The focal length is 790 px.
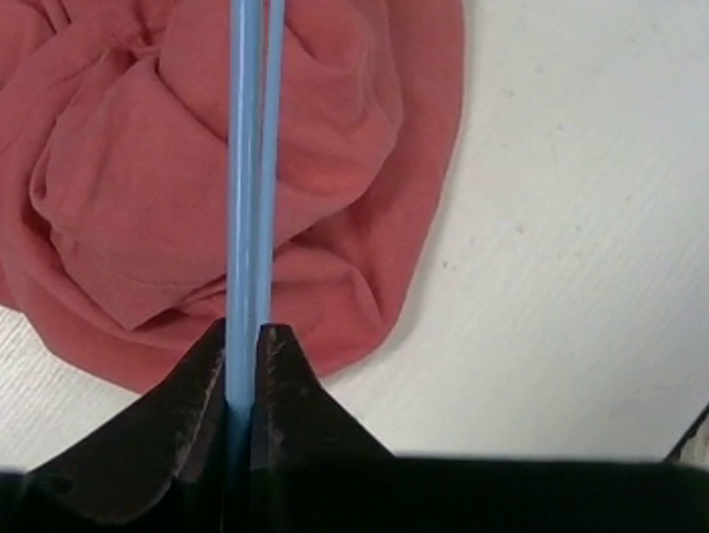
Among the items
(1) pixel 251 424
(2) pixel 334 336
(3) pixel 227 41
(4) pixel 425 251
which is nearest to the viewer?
(1) pixel 251 424

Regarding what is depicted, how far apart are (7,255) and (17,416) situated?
8.2 centimetres

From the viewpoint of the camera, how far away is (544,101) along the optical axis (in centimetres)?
35.3

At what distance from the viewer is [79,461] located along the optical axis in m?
0.080

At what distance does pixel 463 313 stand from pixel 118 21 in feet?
0.620

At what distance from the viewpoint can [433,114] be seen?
319 millimetres

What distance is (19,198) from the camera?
0.927 ft

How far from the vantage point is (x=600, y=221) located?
35.1 cm

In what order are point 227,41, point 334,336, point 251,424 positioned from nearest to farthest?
point 251,424 → point 227,41 → point 334,336

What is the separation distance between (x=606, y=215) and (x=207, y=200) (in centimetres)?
18.1

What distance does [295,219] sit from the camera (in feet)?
0.893

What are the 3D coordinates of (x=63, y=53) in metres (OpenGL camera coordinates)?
(-0.117, 0.086, -0.307)

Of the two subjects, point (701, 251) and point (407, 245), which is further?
point (701, 251)

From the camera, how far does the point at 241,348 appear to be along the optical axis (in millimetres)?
125

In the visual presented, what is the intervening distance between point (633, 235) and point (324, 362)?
0.477 feet

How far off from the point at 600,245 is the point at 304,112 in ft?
0.508

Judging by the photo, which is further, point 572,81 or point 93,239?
point 572,81

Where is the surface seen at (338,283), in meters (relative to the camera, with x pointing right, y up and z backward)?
(-0.007, -0.007, -0.310)

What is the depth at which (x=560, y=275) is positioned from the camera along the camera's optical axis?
34.7 cm

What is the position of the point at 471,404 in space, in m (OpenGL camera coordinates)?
(0.049, -0.058, -0.340)

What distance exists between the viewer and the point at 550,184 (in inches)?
13.79

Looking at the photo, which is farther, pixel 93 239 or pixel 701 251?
pixel 701 251

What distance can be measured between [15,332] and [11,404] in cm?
3.1
